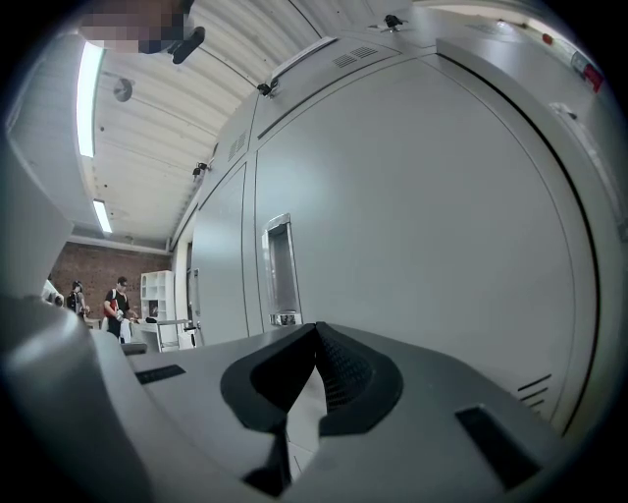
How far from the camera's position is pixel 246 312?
0.531ft

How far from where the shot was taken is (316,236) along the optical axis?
4.68 inches

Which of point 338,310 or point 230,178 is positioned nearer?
point 338,310

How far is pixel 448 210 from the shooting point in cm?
6.8

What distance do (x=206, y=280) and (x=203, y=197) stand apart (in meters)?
0.249

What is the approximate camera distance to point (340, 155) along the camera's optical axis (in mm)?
115

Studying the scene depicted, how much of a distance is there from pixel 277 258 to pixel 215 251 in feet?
0.553

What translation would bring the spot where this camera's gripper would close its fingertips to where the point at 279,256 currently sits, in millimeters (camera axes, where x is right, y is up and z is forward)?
(-27, 48, 34)

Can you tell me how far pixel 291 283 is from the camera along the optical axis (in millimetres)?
127

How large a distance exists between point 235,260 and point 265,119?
26.0 cm

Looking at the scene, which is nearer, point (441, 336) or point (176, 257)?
point (441, 336)

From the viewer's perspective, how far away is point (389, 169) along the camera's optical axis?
91 mm

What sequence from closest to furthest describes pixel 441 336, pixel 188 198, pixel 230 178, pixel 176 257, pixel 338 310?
1. pixel 441 336
2. pixel 338 310
3. pixel 230 178
4. pixel 188 198
5. pixel 176 257

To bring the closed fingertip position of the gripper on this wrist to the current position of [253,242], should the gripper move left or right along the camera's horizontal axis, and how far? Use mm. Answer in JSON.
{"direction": "left", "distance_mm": 65}

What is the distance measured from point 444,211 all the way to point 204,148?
2.274 meters

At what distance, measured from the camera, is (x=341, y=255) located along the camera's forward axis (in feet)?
0.342

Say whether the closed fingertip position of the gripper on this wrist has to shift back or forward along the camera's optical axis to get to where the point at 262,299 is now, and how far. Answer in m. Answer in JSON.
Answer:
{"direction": "forward", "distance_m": 0.041}

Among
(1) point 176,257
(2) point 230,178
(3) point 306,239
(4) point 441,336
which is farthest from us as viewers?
(1) point 176,257

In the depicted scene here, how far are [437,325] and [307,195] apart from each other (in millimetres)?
136

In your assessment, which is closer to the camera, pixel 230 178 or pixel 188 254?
pixel 230 178

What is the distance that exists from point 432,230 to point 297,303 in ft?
0.363

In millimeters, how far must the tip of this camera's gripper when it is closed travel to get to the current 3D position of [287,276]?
42

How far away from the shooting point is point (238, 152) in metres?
0.252

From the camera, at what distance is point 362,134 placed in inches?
4.13

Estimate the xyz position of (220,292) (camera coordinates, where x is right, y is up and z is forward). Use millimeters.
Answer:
(-150, -65, 208)

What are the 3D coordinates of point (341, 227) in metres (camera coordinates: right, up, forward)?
(0.020, 0.017, 0.107)

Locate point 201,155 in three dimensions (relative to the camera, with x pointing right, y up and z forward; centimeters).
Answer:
(-143.6, 121.6, 142.2)
